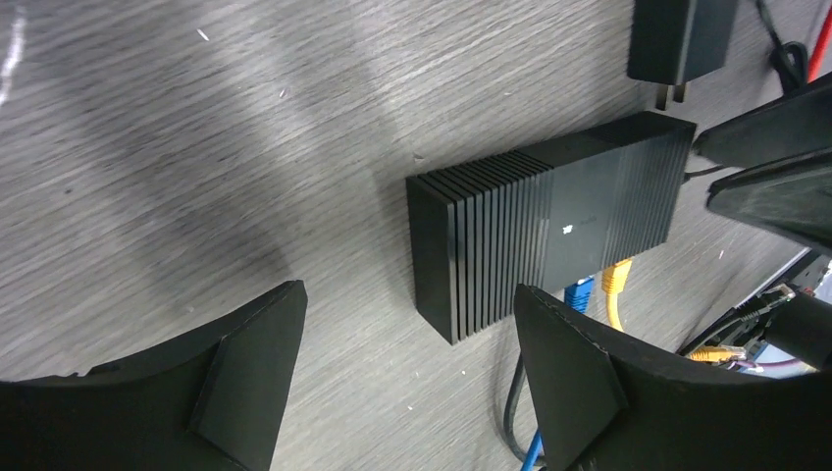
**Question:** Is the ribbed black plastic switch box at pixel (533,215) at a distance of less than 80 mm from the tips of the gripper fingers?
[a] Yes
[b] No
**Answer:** [a] Yes

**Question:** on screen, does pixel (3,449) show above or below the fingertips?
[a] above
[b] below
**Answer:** [b] below

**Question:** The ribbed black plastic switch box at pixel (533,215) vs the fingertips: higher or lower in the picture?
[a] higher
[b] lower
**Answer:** [a] higher

